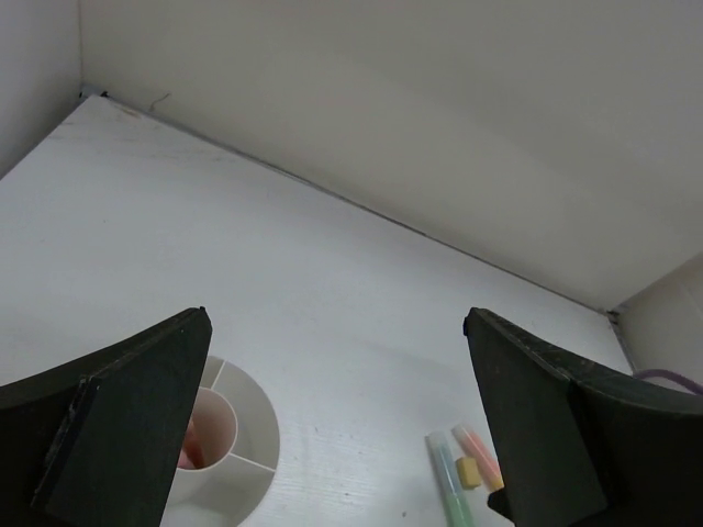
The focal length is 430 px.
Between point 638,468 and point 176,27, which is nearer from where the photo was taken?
point 638,468

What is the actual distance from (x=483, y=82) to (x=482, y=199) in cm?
21.3

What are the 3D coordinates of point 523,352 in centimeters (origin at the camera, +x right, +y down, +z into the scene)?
(4.0, 2.0, 10.1)

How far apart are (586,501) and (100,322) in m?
0.468

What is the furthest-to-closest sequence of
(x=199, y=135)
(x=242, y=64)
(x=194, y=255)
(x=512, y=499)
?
(x=199, y=135)
(x=242, y=64)
(x=194, y=255)
(x=512, y=499)

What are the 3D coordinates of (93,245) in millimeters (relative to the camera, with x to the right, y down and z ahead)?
(-296, -28, 483)

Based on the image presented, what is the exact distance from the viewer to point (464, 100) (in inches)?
25.34

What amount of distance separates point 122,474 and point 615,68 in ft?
2.401

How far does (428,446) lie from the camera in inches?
20.90

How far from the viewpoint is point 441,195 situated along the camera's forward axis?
77.2cm

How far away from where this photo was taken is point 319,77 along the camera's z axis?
0.629m

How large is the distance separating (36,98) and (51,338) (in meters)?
0.344

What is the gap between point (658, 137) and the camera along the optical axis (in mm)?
669

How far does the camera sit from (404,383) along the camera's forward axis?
1.880ft

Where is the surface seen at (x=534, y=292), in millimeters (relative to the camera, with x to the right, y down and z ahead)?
(368, 47, 877)

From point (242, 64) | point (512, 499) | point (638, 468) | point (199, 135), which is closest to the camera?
point (638, 468)

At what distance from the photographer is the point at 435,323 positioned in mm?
677

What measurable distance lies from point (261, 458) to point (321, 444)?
12.6cm

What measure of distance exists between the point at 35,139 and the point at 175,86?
8.01 inches

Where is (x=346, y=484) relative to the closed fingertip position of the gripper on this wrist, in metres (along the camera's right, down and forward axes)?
(-0.003, 0.211, 0.303)

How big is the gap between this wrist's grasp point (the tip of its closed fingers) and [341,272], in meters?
0.496

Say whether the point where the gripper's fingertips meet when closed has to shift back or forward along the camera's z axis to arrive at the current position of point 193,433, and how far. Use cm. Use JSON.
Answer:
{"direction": "forward", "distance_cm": 16.9}

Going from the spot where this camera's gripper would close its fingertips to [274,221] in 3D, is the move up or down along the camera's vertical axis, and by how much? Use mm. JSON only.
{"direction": "up", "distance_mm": 89}

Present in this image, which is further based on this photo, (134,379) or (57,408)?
(134,379)

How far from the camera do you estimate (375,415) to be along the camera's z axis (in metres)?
0.521

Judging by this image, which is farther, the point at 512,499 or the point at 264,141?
the point at 264,141

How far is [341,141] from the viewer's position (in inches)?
27.68
